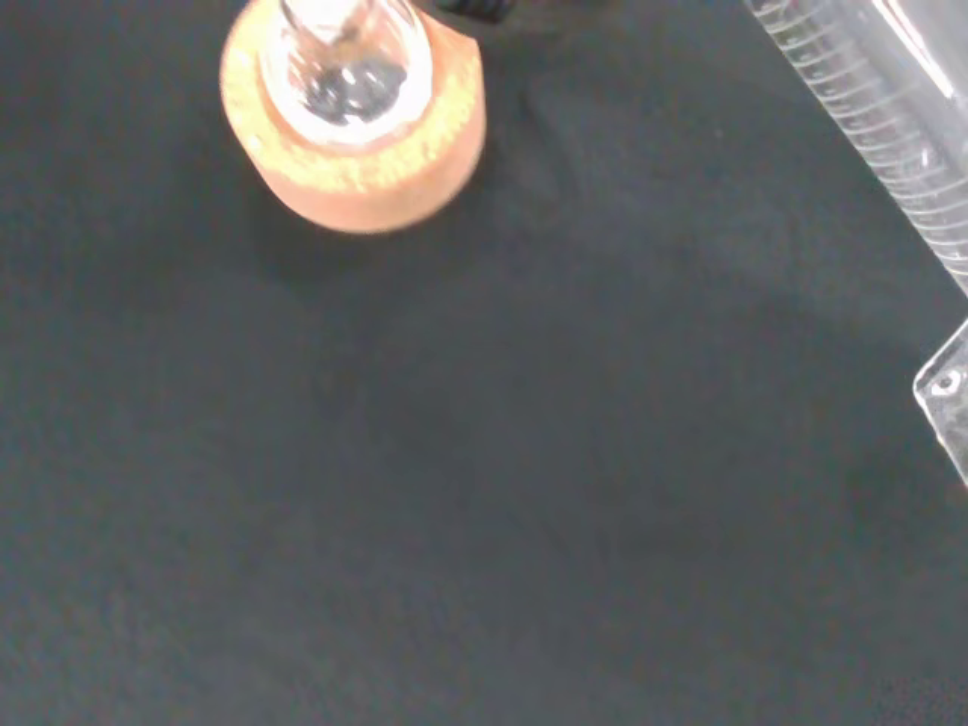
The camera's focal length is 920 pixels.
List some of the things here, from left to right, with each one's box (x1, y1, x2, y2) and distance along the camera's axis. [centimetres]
1. round cork stand: [221, 0, 486, 233], 27.9 cm
2. clear glass flask: [260, 0, 433, 153], 26.8 cm

